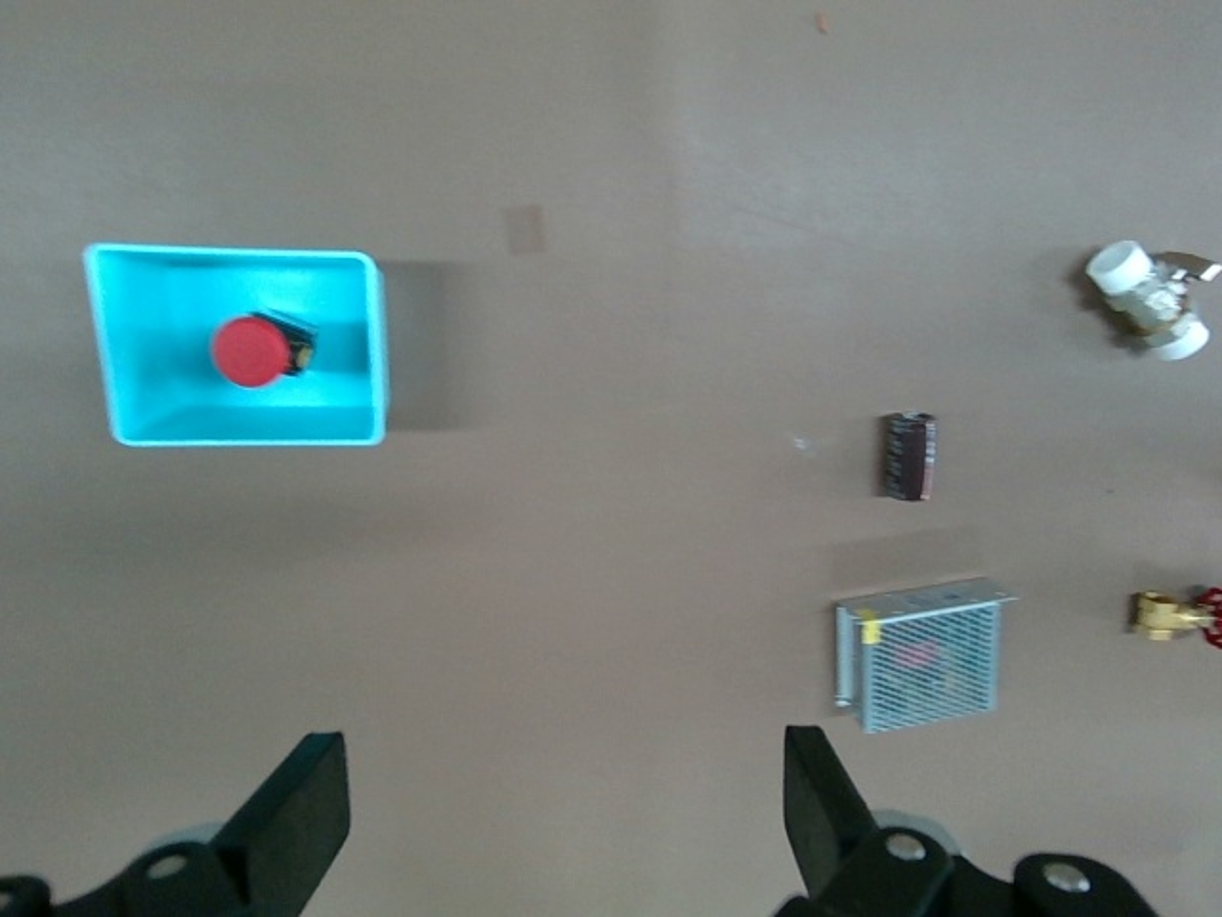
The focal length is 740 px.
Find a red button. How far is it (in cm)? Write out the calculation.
Pixel: (252, 354)
Edge pixels: (217, 368), (284, 334)
Apparent size = √((284 − 217)² + (368 − 334)²) = 75 px
Physical size ≈ 3.9 cm
Depth = focal length × physical size ÷ apparent size = 740 × 3.9 ÷ 75 = 38.5 cm
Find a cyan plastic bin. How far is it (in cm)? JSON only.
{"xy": [159, 297], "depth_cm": 44.0}
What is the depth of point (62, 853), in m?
0.542
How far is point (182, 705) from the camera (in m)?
0.525
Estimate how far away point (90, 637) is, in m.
0.503
